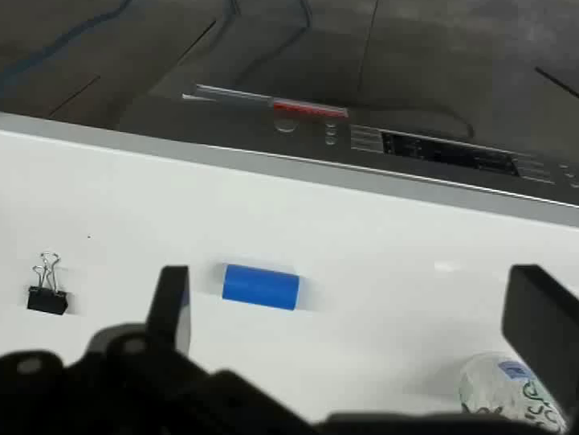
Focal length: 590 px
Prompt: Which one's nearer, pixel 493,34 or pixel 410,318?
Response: pixel 410,318

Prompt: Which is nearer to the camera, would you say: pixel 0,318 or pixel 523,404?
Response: pixel 523,404

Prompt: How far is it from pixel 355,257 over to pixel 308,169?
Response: 82 mm

